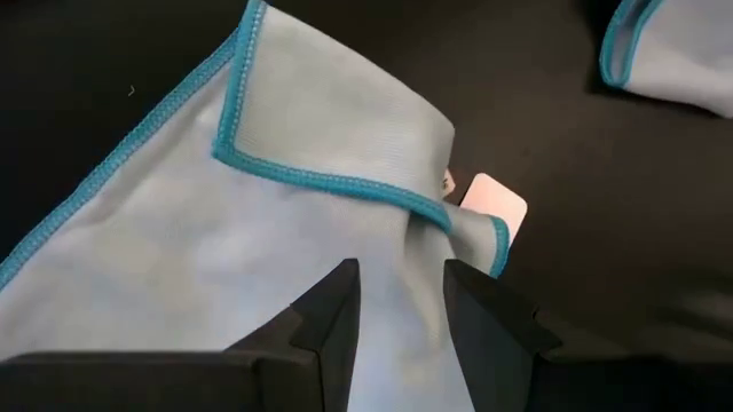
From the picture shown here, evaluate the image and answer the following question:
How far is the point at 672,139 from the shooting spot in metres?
0.225

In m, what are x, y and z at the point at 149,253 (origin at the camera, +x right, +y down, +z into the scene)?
(-0.092, 0.018, 0.154)

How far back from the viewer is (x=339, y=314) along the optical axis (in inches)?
2.81

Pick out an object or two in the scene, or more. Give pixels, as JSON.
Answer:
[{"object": "pale blue towel", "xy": [400, 326]}, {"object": "white tag", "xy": [493, 206]}]

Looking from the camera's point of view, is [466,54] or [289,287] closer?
[289,287]

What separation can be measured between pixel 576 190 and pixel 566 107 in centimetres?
4.7

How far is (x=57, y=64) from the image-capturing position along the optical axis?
0.141 metres

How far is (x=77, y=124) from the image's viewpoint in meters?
0.144

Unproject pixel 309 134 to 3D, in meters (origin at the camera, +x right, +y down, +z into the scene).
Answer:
(-0.025, -0.031, 0.155)

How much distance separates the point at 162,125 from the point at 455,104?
0.438ft

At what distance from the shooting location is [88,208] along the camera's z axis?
0.145 metres

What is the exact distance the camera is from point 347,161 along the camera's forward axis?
15.4cm

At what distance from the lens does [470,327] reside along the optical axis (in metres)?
0.084

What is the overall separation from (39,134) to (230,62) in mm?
77

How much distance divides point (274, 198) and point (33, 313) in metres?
0.102

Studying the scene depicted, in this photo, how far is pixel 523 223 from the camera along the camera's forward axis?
0.653 feet

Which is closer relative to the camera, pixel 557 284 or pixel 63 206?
pixel 63 206
